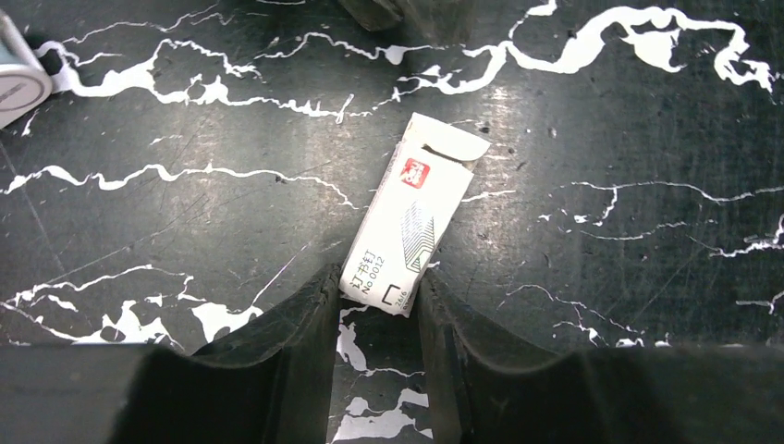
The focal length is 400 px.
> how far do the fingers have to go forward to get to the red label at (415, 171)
0.5 in
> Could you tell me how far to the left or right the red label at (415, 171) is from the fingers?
right by 0.5 in
